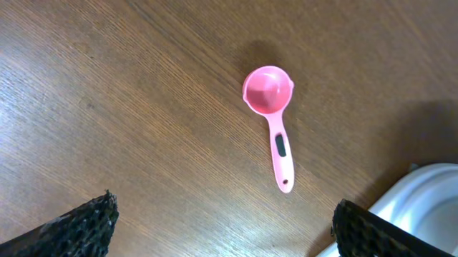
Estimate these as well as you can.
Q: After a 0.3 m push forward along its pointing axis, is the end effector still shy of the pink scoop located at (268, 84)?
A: no
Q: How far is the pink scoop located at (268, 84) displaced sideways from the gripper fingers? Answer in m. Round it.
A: 0.04 m right
